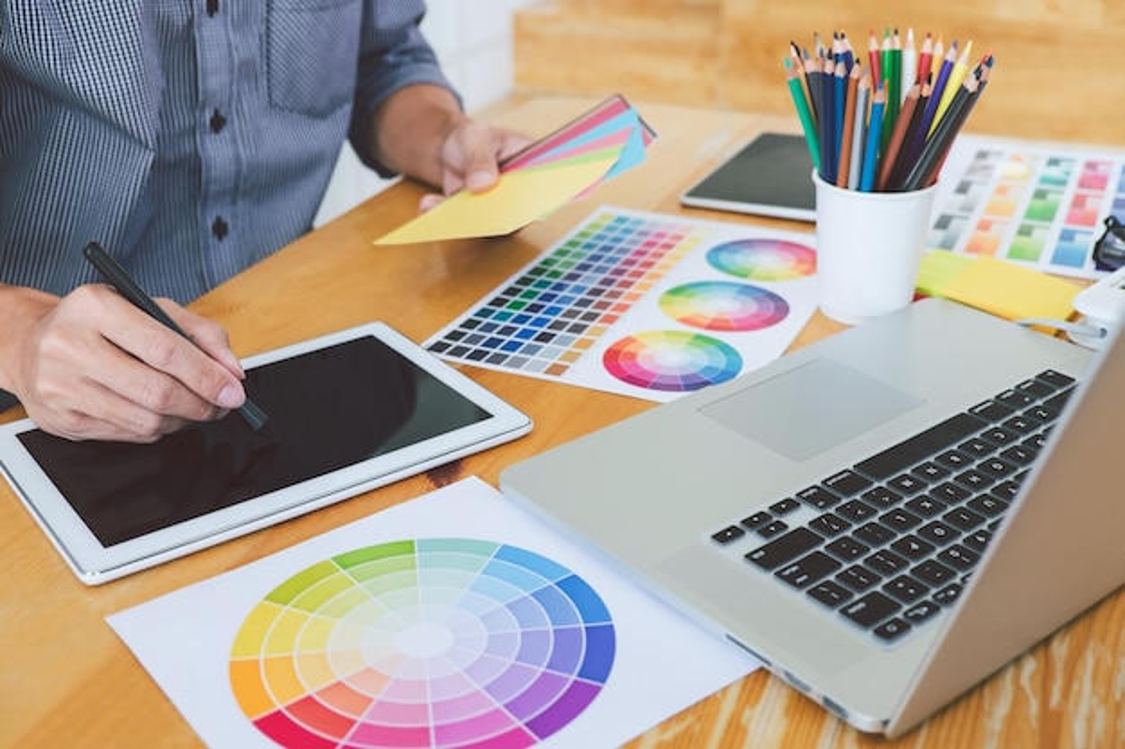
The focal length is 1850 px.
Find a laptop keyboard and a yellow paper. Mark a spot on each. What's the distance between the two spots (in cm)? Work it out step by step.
Laptop keyboard: pixel (906, 514), depth ≈ 98.1 cm
Yellow paper: pixel (504, 203), depth ≈ 133.6 cm
Offset across the image ≈ 29.9 cm
Depth offset = 133.6 - 98.1 = 35.5 cm
Total distance = √(offset across the image² + depth offset²) = √(29.9² + 35.5²) = 46.4 cm
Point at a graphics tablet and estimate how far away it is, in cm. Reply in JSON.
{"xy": [761, 180], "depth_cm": 147.3}
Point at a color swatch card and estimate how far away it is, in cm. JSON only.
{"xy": [646, 304], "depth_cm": 126.3}
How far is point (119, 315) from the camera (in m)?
1.07
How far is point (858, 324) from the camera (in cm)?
122.8
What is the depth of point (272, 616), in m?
0.96
